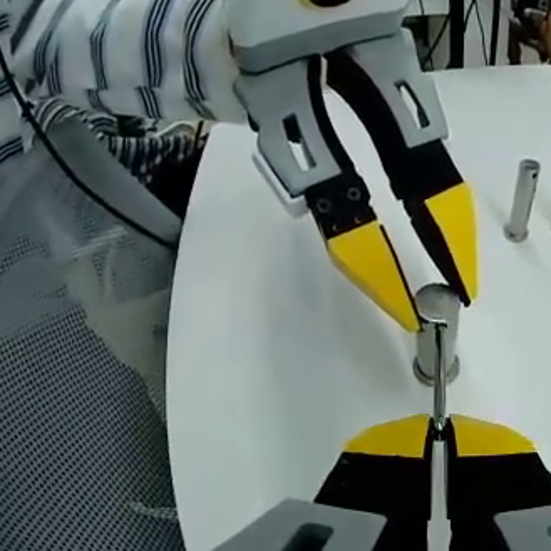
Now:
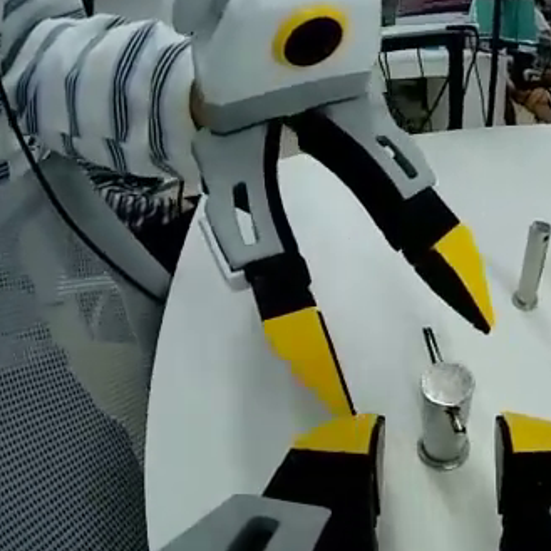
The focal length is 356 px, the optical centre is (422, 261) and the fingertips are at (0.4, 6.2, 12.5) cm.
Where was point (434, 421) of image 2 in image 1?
[425, 340]
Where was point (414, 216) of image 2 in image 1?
[415, 167]
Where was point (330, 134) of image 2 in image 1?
[353, 74]
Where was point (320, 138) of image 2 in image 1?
[345, 77]
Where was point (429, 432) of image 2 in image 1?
[422, 351]
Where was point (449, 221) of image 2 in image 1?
[450, 178]
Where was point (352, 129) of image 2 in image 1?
[372, 72]
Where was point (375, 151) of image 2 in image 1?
[391, 95]
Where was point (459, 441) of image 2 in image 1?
[449, 359]
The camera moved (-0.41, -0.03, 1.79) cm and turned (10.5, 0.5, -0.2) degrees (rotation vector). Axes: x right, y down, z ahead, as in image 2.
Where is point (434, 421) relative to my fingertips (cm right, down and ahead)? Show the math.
Same point in image 1: (425, 340)
Lens distortion: too large to triangulate
Depth by eye ~ 12.4 cm
Right of the camera ~ 0.5 cm
Down from the camera ~ 6.0 cm
From the fingertips = (right, down, depth) - fingertips = (0.5, 6.0, 12.4) - (0.4, 6.2, 12.5) = (0.1, -0.2, -0.1) cm
Between the fingers? yes
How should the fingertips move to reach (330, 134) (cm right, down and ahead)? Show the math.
Same point in image 1: (353, 74)
Lens distortion: too large to triangulate
Depth by eye ~ 15.2 cm
Right of the camera ~ -4.2 cm
Down from the camera ~ -5.8 cm
From the fingertips = (right, down, depth) - fingertips = (-4.2, -5.8, 15.2) - (0.4, 6.2, 12.5) = (-4.6, -12.0, 2.7) cm
Between the fingers? no
